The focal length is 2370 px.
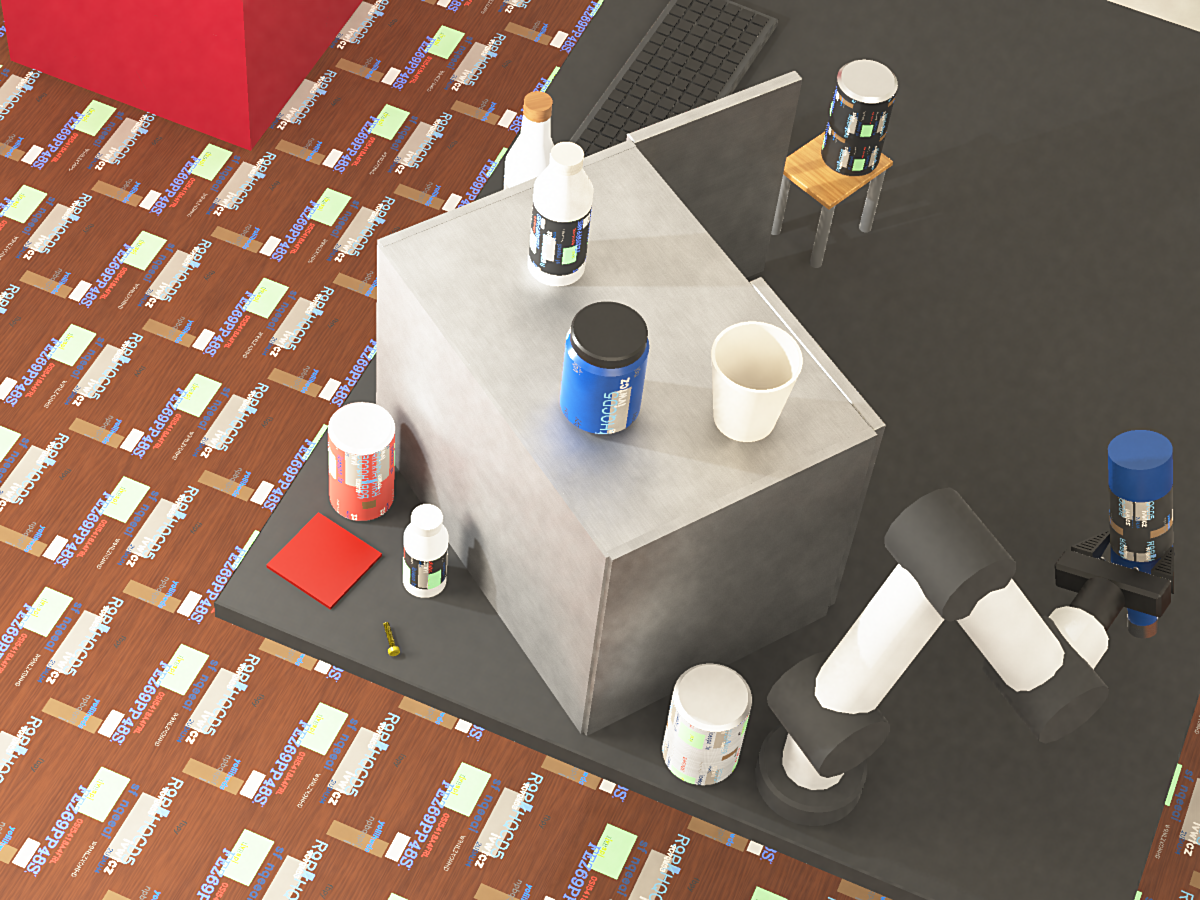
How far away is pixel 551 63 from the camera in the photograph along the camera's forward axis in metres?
3.874

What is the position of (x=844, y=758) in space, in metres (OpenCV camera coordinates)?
(0.224, 0.283, 2.171)

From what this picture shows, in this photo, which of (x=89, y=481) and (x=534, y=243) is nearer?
(x=534, y=243)

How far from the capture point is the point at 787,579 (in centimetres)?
228.9

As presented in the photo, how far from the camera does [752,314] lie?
88.20 inches

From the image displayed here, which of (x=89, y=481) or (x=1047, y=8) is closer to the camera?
(x=1047, y=8)

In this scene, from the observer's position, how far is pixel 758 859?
9.935 feet

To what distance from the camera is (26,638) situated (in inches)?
123.62

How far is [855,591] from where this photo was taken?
2.426m

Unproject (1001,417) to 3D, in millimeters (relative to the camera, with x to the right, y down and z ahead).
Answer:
(438, -35, 2580)

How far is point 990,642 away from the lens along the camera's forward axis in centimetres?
210.2

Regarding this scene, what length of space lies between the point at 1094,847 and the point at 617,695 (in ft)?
1.576

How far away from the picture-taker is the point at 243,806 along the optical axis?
3016 millimetres

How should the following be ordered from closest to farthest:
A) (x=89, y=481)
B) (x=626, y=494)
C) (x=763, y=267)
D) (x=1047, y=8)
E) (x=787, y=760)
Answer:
(x=626, y=494)
(x=787, y=760)
(x=763, y=267)
(x=1047, y=8)
(x=89, y=481)

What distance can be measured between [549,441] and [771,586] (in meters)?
0.294

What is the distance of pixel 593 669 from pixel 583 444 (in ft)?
0.733

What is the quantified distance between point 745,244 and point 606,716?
0.605 m
